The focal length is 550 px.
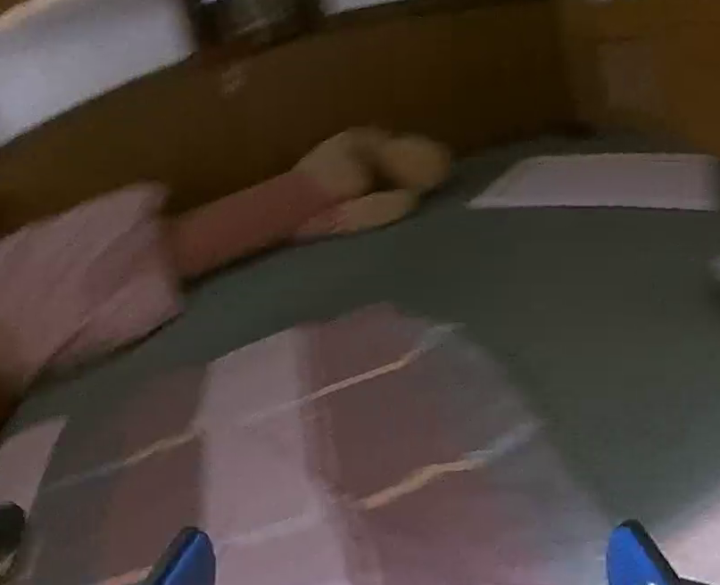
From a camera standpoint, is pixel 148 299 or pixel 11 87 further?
pixel 11 87

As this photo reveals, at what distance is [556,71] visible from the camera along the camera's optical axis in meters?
1.622

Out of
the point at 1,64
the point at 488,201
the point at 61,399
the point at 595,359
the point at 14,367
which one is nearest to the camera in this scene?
the point at 595,359

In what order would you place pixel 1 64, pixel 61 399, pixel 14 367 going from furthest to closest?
pixel 1 64 → pixel 14 367 → pixel 61 399

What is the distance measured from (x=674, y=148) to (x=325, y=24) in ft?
3.363

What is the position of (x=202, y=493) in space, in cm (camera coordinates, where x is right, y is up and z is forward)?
(-16.8, -20.4, 53.0)

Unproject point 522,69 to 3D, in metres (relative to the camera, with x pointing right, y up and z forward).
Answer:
(0.491, 0.729, 1.600)

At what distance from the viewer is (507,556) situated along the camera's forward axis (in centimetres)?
36.2

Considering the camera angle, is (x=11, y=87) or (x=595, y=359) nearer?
(x=595, y=359)

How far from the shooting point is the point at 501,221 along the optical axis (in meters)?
1.031

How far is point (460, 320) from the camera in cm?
71.7

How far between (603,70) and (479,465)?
1446 millimetres

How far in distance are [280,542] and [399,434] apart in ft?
0.534

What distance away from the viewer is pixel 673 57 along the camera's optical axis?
115.3cm

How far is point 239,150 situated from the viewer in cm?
151.0

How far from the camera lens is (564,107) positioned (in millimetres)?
1663

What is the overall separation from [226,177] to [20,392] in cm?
83.1

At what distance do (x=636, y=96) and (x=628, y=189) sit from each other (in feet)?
1.708

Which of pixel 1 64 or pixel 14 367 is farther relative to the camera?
pixel 1 64

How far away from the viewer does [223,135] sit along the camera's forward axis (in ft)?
4.887

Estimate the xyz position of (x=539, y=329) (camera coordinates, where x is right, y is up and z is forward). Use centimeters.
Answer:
(21.8, -4.2, 64.4)

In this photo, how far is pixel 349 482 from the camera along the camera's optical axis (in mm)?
490

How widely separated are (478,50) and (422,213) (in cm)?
71.8
